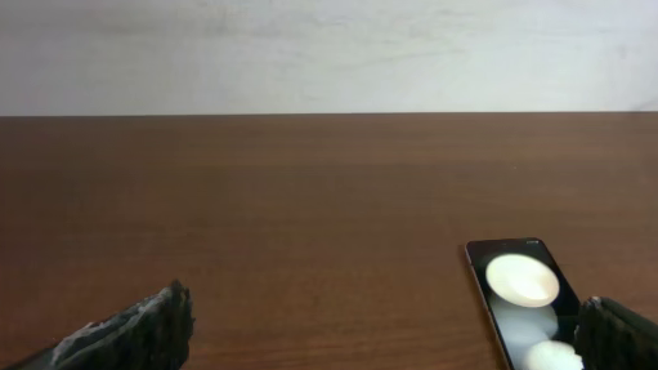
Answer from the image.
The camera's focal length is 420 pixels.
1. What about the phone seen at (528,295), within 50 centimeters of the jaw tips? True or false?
True
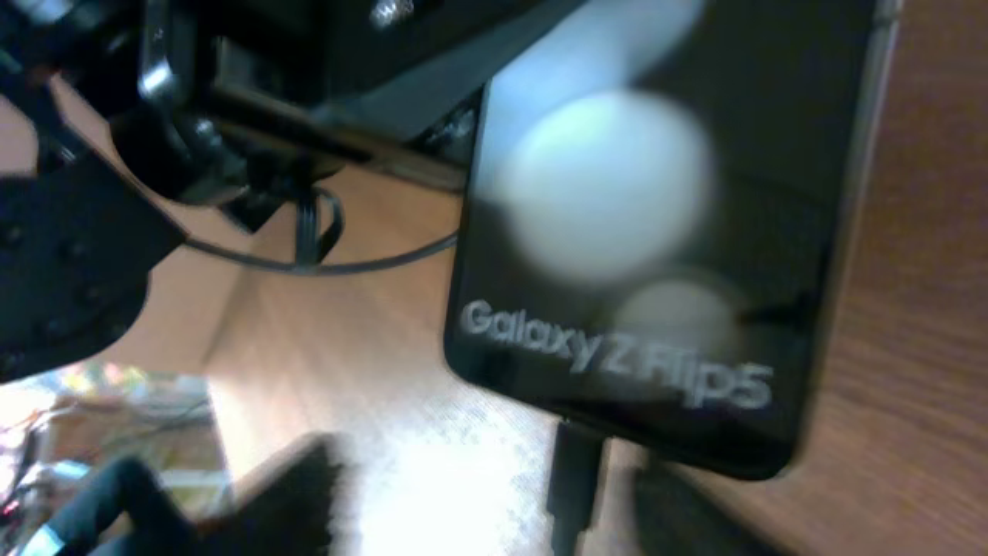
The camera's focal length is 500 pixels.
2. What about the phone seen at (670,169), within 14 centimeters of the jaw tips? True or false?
True
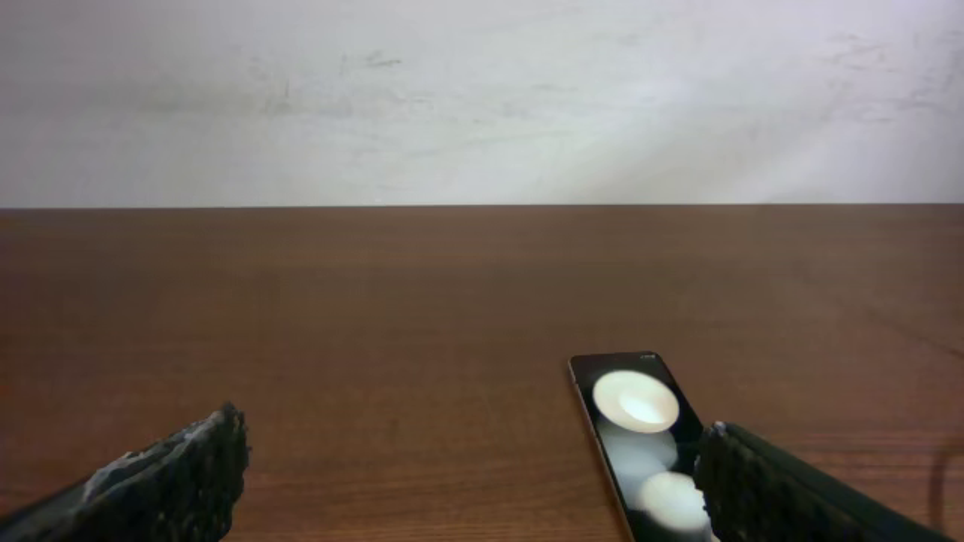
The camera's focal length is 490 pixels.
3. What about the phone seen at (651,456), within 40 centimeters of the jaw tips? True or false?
True
